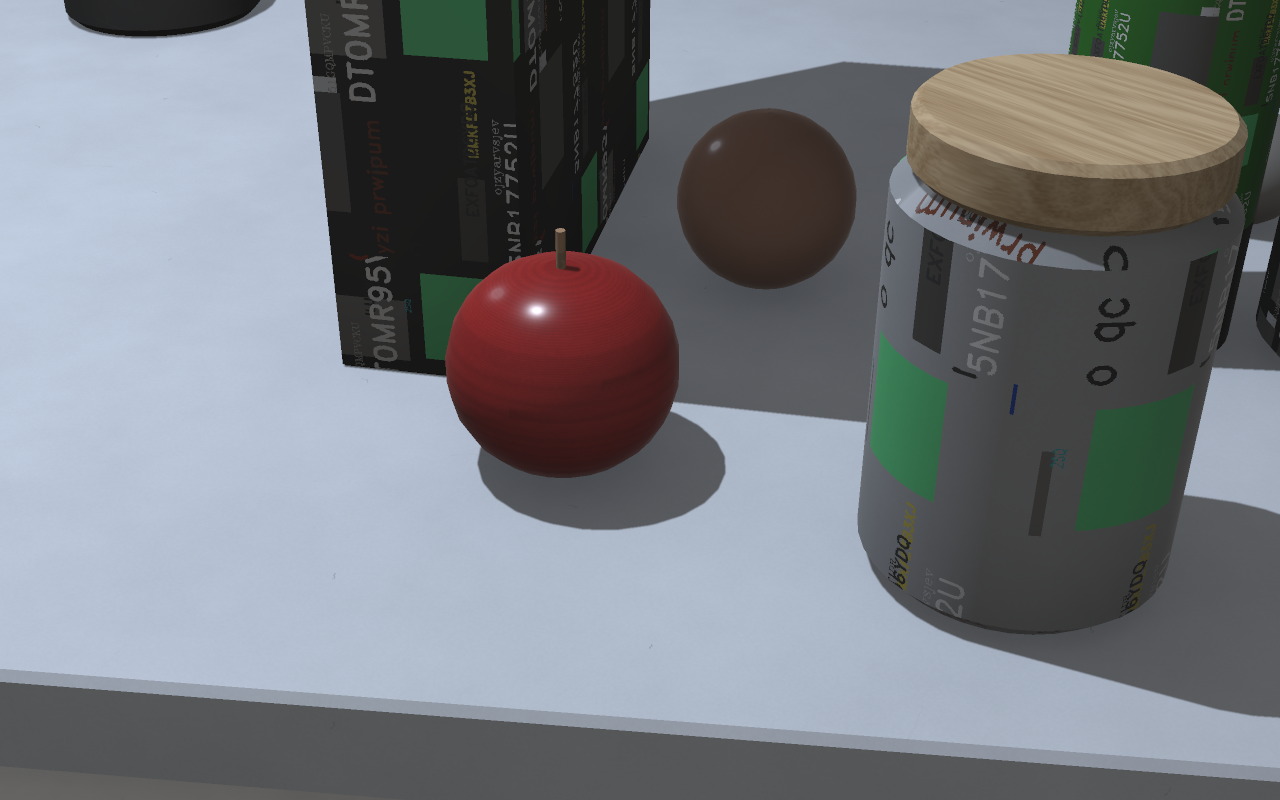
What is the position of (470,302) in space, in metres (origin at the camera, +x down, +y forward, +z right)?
(-0.025, 0.399, -0.043)

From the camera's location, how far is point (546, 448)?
0.390m

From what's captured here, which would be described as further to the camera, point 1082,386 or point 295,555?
point 295,555

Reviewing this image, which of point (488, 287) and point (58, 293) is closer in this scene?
point (488, 287)

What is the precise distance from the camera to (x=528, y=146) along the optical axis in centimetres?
43.1

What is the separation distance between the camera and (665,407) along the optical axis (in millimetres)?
402

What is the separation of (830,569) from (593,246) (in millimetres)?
187

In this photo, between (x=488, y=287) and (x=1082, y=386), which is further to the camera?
(x=488, y=287)

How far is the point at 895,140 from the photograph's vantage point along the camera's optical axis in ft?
2.031

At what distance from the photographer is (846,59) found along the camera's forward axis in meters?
0.700

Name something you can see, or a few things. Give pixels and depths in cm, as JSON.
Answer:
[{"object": "jar", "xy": [1046, 335], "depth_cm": 31.6}]

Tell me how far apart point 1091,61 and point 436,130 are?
0.169 meters

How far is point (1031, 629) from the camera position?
35.4 centimetres

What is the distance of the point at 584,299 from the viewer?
387 mm

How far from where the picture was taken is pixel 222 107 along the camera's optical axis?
0.645m

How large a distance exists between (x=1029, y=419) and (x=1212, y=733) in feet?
0.258

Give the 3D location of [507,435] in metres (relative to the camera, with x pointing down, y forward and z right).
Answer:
(0.009, 0.390, -0.033)

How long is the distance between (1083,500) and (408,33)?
206 mm
